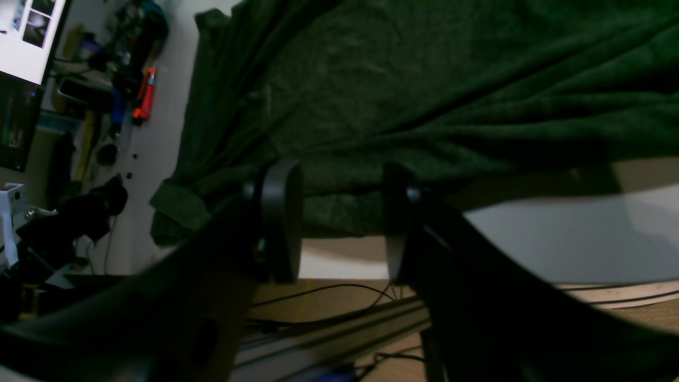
Q1. Of the two, point (553, 76) and point (292, 138), which is closest to the camera?
A1. Point (553, 76).

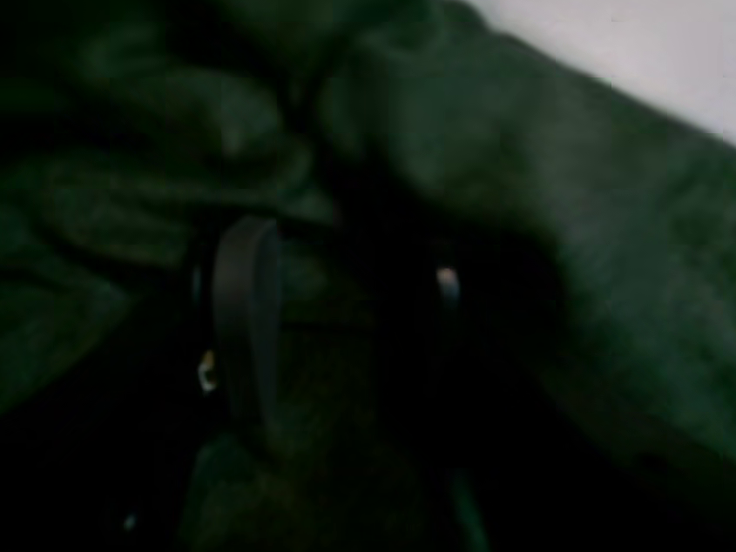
Q2. Of the two, point (183, 170) and point (717, 57), which is closest to the camera?
A2. Point (183, 170).

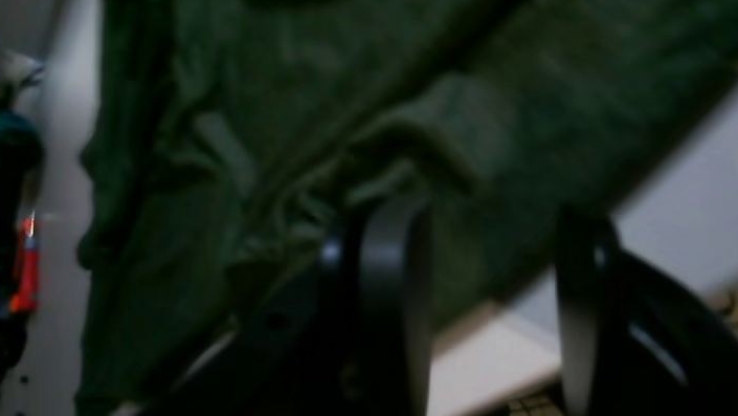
Q3. Of the two, point (54, 134) and point (144, 16), which is closest to the camera?
A3. Point (144, 16).

